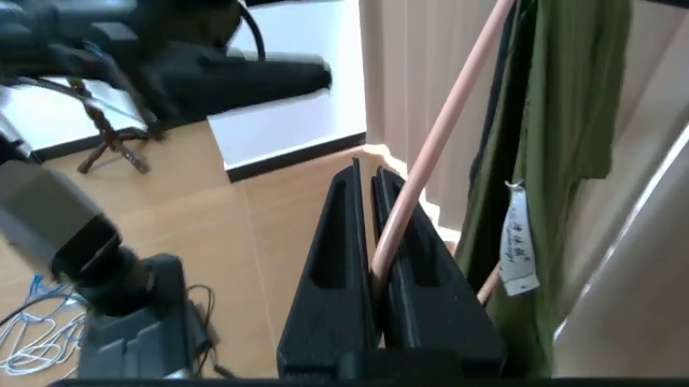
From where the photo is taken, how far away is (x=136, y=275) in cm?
48.9

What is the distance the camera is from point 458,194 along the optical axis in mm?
1124

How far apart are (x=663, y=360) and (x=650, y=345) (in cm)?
3.1

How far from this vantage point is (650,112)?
52.9 centimetres

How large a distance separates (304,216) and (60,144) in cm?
174.9

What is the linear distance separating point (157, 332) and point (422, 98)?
93.0 centimetres

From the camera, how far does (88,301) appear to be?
0.468 metres

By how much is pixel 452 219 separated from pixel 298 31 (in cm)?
104.1

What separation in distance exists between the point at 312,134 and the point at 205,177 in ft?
2.109

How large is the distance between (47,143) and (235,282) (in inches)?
67.72

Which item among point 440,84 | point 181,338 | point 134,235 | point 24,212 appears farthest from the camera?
point 134,235

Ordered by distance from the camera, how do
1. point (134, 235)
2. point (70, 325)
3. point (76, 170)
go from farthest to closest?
point (76, 170) > point (134, 235) > point (70, 325)

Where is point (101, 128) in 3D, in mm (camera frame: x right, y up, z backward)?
(-1384, 384, -1998)

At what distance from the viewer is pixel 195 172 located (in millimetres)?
1986

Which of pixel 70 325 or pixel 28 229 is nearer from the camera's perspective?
pixel 28 229

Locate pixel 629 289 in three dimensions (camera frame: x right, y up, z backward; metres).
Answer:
(0.548, -0.181, -0.663)

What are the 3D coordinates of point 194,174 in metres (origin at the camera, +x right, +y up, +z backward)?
(-0.835, 0.114, -1.977)

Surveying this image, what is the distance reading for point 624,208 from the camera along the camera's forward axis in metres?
0.629

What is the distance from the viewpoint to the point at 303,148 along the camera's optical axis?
6.283ft

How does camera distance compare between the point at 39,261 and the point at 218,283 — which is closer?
the point at 39,261

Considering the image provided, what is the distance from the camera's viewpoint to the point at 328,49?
1637 mm

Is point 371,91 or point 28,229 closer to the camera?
point 28,229

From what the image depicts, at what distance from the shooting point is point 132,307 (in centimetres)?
49.3
